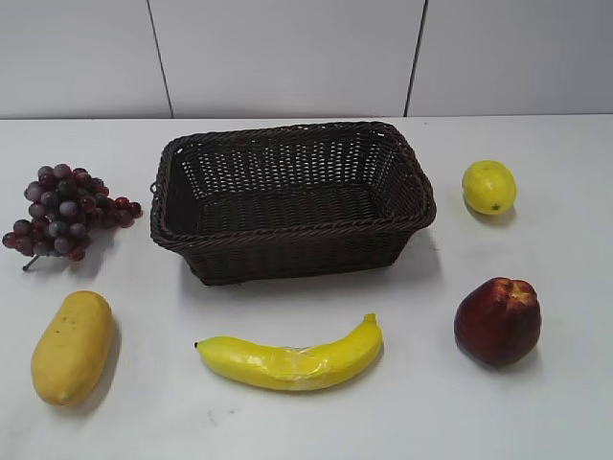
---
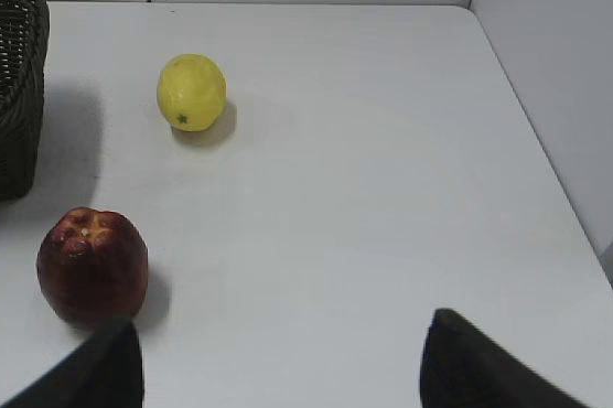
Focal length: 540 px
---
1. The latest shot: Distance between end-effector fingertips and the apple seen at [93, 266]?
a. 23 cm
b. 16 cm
a. 23 cm
